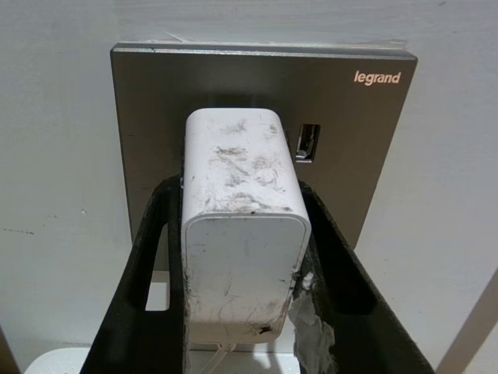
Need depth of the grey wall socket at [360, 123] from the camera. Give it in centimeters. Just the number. 13
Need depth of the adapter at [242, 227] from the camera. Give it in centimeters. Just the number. 9
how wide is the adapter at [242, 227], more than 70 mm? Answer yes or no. No
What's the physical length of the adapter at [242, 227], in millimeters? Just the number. 69
